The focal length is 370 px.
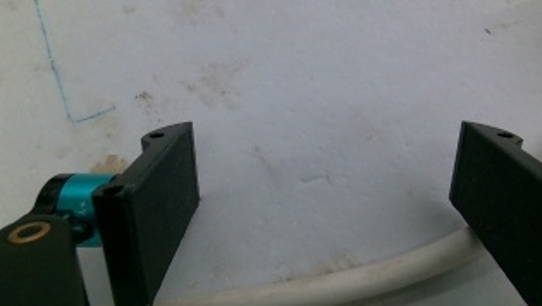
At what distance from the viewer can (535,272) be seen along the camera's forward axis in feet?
0.209

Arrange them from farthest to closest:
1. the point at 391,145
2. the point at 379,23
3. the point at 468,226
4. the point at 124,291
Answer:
the point at 379,23, the point at 391,145, the point at 468,226, the point at 124,291

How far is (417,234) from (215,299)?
0.054 metres

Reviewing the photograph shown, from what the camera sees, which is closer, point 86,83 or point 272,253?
point 272,253

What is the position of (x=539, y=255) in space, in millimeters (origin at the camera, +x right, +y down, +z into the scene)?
(47, 18, 63)

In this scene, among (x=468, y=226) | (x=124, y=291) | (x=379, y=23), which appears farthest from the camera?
(x=379, y=23)

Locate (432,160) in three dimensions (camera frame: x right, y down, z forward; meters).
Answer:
(0.048, 0.002, 0.108)

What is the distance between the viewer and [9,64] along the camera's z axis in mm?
127

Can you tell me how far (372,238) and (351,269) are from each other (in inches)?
0.43

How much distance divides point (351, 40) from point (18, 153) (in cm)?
11.1

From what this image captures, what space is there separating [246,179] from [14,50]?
0.093 m

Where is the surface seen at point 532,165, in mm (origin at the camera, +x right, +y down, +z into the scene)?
(48, 2, 66)

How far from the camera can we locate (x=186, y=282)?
0.094 meters

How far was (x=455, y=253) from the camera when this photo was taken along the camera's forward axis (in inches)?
3.61

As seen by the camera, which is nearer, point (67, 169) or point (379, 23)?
point (67, 169)

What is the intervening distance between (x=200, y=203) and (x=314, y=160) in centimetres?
3.4

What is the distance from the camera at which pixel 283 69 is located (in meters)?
0.124

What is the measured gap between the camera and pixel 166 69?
12.5 cm

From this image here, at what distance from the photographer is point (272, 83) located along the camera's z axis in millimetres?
122

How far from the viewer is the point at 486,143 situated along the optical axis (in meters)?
0.076

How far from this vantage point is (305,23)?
0.134 meters

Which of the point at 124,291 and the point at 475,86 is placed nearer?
the point at 124,291
